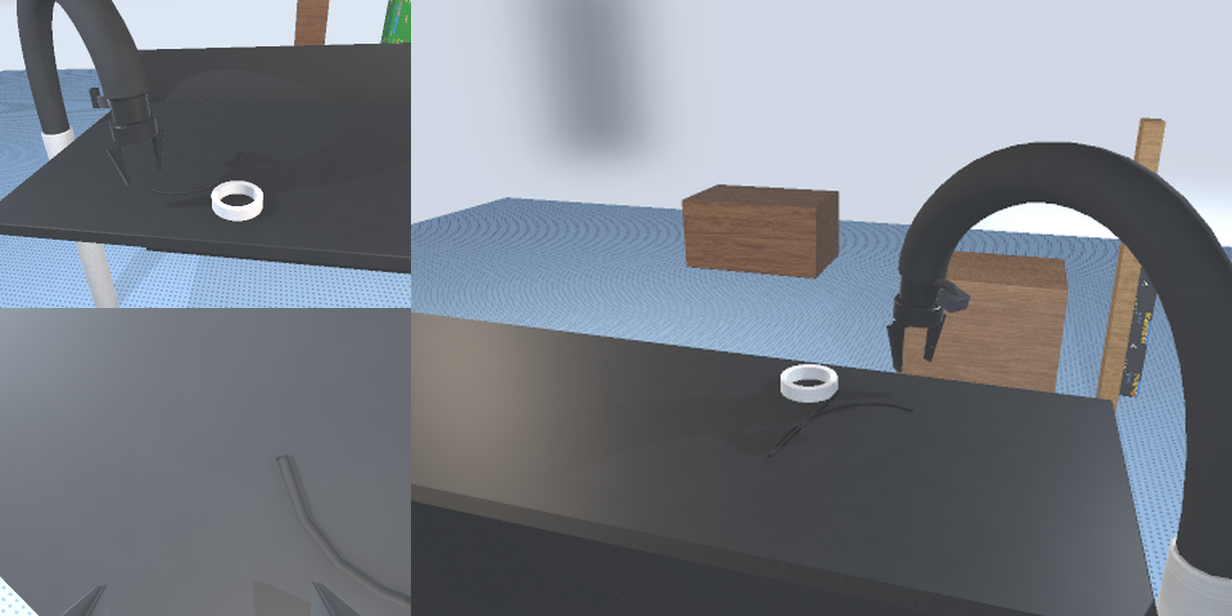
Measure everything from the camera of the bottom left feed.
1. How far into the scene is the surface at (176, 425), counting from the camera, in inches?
7.5 in
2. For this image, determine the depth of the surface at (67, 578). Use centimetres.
20.7 cm
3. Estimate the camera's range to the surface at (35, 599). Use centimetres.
21.0 cm
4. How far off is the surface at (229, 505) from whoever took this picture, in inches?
7.8 in
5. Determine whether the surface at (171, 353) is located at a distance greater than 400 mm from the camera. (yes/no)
no
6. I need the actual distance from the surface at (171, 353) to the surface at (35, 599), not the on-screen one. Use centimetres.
13.1 cm
